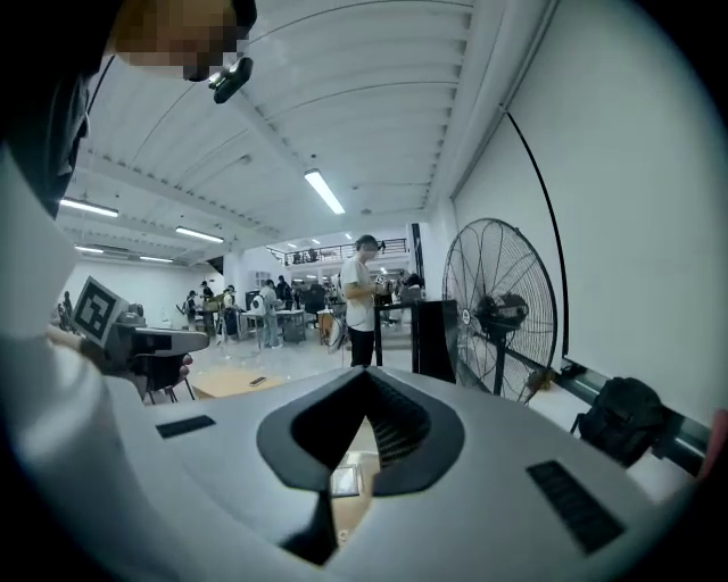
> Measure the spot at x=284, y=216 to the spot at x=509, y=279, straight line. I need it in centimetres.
About 439.1 cm.
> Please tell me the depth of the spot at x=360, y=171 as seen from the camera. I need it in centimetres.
About 249.4 cm.
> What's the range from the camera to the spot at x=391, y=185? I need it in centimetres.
About 299.1 cm.
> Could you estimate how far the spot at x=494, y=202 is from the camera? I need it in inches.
About 61.1 in.
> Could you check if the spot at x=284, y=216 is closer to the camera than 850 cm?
Yes.
